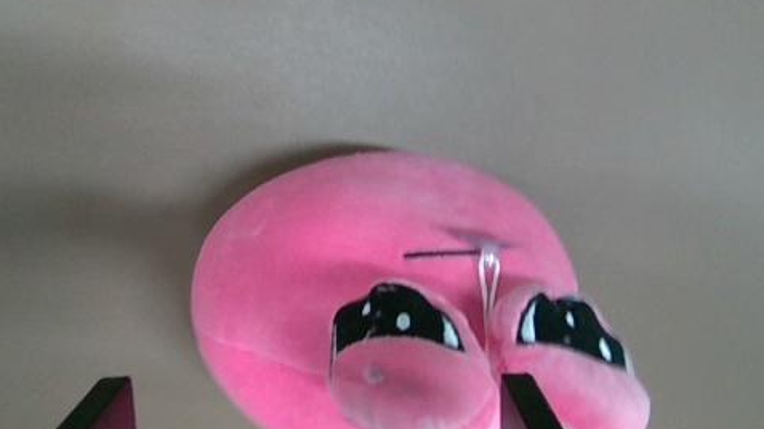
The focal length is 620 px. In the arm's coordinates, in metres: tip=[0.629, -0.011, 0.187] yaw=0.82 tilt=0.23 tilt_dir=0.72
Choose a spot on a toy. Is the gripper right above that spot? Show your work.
Toy: at (372, 303)
Where the gripper would land: (282, 288)
Gap right in the picture: about 0.025 m
Gap up in the picture: about 0.007 m (measured parallel to the ground, though from here the point appears below the landing spot)
Picture right, in the arm's axes = (cos(yaw), sin(yaw)) = (cos(0.82), sin(0.82)) = (0.682, 0.731)
Picture up, in the arm's axes = (-sin(yaw), cos(yaw)) = (-0.731, 0.682)
Move = gap right * picture right + gap up * picture up = 0.025 * (0.682, 0.731) + 0.007 * (-0.731, 0.682) = (0.012, 0.023) m
New position = tip + move = (0.629, -0.011) + (0.012, 0.023) = (0.641, 0.012) m
Length of the move = sqrt(0.012^2 + 0.023^2) = 0.026 m
Lined up (within 0.02 m)? 0.026 >= 0.02, so no
